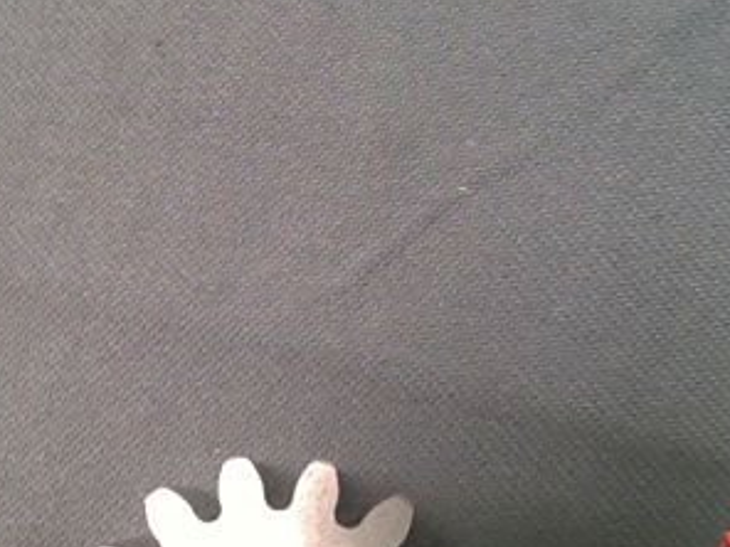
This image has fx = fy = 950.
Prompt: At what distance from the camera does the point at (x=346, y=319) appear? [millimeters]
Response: About 121 millimeters.

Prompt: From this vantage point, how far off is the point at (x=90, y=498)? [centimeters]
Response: About 11.6 centimeters.

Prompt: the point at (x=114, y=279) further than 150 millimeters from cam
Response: Nope.

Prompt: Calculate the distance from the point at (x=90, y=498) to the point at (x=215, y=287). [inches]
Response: About 1.2 inches.

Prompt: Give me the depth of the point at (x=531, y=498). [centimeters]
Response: About 11.7 centimeters.

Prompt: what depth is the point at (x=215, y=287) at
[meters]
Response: About 0.121 meters.

